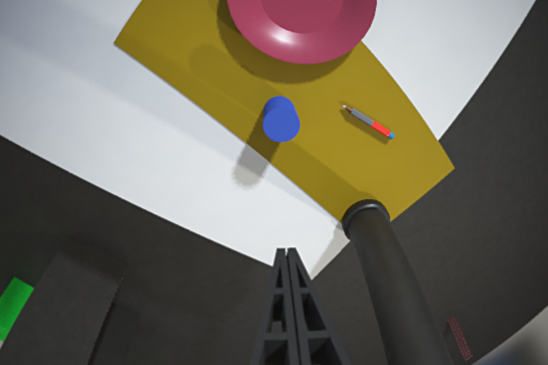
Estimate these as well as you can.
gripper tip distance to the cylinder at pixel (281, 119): 27cm.
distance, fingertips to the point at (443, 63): 44cm.
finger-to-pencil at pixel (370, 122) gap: 36cm.
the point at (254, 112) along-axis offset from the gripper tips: 33cm.
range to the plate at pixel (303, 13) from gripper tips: 35cm.
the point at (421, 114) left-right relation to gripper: Right.
